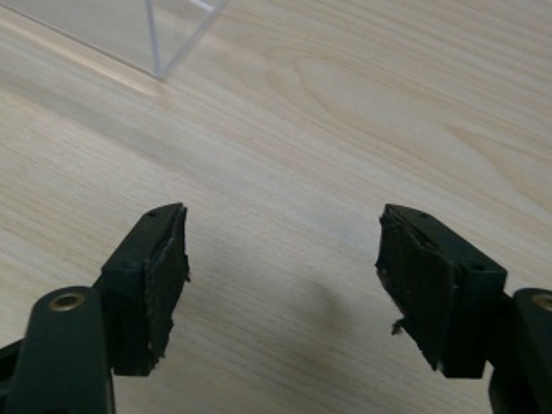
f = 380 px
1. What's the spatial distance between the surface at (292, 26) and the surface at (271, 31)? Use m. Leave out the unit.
0.011
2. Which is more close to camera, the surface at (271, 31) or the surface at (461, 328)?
surface at (461, 328)
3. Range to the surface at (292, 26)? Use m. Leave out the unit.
0.173
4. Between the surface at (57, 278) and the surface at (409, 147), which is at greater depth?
surface at (409, 147)
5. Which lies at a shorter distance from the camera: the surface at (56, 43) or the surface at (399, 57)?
surface at (56, 43)
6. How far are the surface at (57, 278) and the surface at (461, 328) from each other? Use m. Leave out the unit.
0.109
